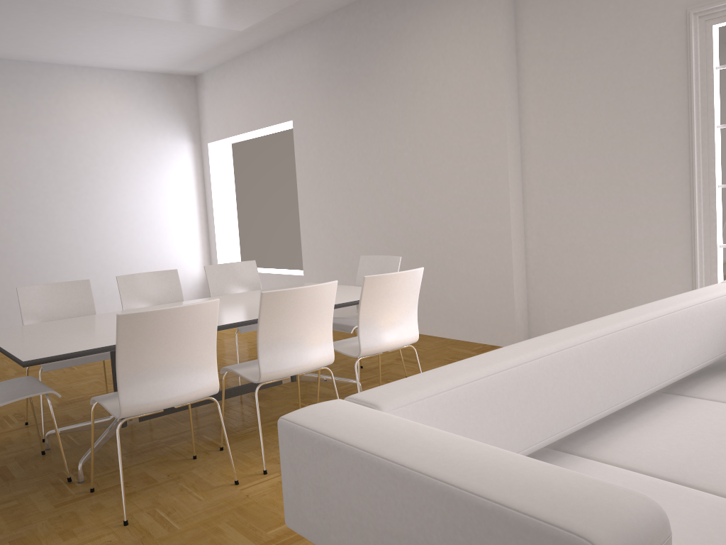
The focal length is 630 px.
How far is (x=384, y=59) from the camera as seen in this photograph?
6.41m

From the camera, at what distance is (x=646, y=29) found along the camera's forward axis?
14.9ft

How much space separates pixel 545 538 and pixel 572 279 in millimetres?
4596

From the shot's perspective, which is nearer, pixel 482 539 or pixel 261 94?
pixel 482 539

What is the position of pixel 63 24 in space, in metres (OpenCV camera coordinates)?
(-3.24, -2.54, 6.81)

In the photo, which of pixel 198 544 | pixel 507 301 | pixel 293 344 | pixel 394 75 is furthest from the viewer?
pixel 394 75

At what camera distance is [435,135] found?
598 centimetres

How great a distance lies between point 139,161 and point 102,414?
5555 millimetres

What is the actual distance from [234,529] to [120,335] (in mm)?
948

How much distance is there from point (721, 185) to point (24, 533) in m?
4.55

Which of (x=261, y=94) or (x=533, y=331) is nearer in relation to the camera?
(x=533, y=331)

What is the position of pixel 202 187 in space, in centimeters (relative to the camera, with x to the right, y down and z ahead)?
(-249, -111, 976)

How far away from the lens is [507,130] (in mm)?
5355

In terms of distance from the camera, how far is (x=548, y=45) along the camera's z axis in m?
5.17

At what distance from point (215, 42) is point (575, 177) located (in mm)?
4958

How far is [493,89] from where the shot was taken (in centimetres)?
541

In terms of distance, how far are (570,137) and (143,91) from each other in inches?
256

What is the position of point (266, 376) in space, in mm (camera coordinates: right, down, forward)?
(-493, 596, 3201)

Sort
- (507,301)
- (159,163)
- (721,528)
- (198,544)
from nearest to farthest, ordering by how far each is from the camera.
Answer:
1. (721,528)
2. (198,544)
3. (507,301)
4. (159,163)

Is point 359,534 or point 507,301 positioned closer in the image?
point 359,534

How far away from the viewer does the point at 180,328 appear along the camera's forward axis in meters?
2.83

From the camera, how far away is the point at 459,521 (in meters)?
0.99

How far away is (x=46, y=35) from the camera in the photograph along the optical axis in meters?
7.16
